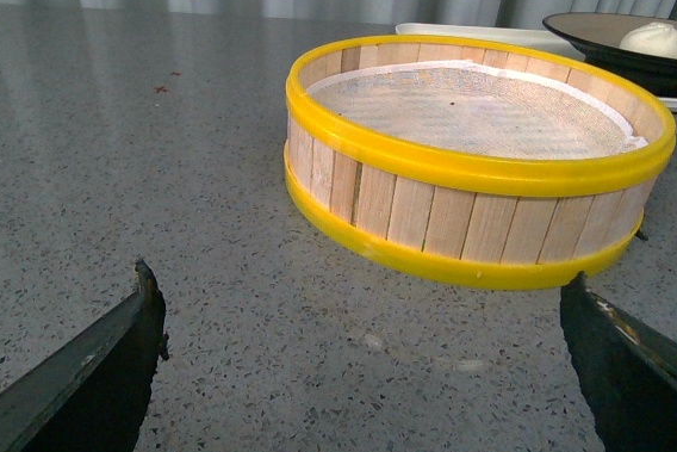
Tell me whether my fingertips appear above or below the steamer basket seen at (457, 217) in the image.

below

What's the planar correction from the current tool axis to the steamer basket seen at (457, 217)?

0.053 m to the right, 0.041 m down

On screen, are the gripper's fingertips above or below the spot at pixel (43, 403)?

above

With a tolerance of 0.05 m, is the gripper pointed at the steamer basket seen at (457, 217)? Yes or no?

no

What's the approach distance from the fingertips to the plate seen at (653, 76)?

0.294 m

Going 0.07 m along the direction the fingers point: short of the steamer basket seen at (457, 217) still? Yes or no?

yes

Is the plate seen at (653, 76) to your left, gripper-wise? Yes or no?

no

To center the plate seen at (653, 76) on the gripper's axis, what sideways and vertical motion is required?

0.259 m to the right, 0.032 m down

